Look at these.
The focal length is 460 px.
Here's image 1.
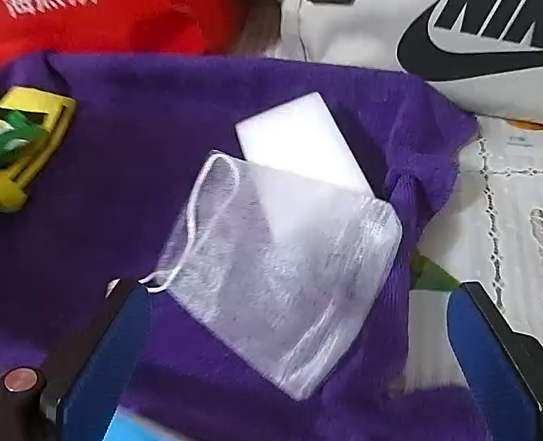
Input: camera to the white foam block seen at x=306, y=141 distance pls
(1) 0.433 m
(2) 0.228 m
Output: 2
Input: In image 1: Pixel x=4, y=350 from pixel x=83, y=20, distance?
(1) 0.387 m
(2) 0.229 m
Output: 2
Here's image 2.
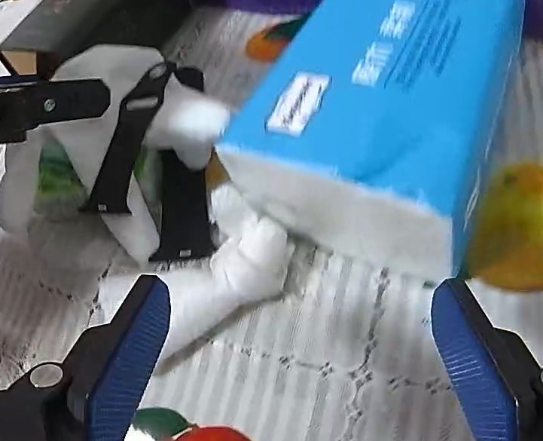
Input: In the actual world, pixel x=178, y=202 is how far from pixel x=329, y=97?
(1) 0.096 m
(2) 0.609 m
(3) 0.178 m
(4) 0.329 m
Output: 1
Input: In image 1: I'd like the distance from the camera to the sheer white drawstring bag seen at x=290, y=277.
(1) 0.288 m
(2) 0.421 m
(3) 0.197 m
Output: 3
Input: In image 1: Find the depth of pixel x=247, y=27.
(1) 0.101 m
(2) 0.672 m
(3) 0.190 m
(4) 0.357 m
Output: 4
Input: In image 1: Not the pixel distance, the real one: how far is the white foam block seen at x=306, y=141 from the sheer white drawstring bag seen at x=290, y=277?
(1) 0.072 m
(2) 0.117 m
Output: 1
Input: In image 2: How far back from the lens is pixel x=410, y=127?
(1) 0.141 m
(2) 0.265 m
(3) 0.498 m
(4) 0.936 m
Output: 1
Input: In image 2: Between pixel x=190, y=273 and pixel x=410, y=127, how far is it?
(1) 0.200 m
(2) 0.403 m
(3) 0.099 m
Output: 3
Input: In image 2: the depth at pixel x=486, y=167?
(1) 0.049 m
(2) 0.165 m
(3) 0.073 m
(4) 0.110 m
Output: 2
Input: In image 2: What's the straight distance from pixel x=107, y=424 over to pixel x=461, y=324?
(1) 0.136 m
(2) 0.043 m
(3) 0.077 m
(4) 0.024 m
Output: 3
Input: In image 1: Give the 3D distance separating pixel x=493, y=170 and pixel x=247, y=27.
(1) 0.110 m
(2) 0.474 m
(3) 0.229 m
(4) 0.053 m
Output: 3
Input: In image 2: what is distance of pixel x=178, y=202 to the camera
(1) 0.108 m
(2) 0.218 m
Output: 2
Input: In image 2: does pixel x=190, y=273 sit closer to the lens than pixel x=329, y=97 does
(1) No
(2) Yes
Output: 1
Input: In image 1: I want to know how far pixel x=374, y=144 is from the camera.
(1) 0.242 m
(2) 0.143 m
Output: 1
